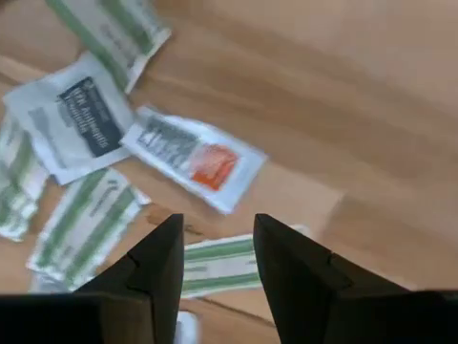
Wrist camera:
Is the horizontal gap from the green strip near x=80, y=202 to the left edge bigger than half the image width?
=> No
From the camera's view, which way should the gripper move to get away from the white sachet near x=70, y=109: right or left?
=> Right
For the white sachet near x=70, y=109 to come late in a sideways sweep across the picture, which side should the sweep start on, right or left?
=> Right
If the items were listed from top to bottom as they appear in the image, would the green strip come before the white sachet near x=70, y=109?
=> No
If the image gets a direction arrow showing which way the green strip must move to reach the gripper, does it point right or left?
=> Right
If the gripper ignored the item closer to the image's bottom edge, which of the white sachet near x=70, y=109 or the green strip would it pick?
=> The white sachet
